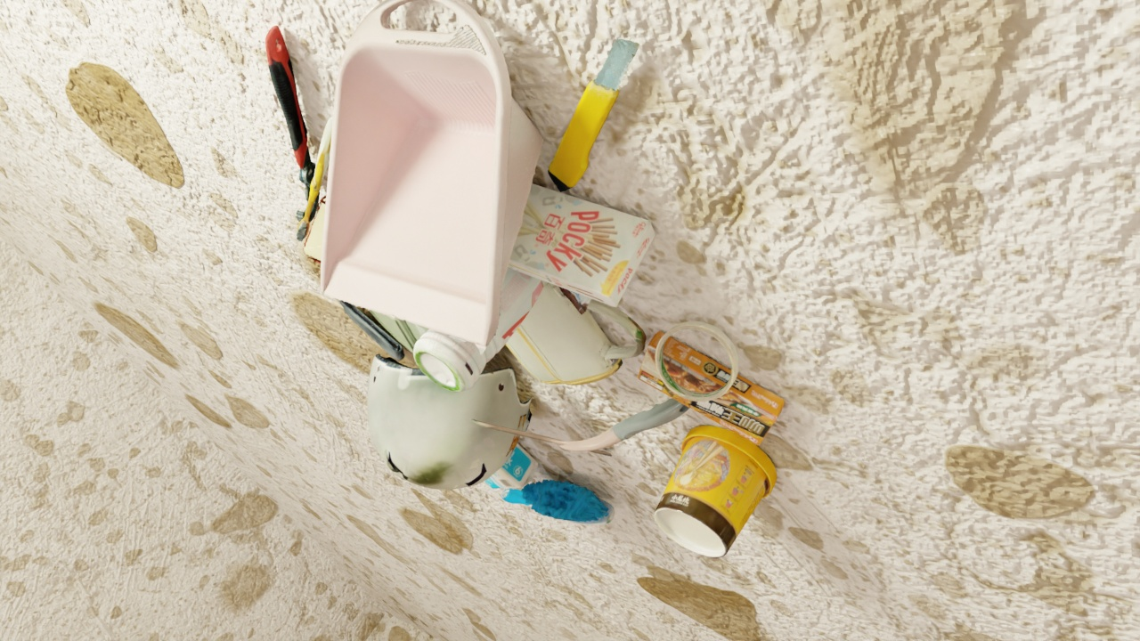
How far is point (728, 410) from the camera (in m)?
0.870
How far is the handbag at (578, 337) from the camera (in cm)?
92.3
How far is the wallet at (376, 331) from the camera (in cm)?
124.4
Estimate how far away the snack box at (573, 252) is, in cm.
77.8
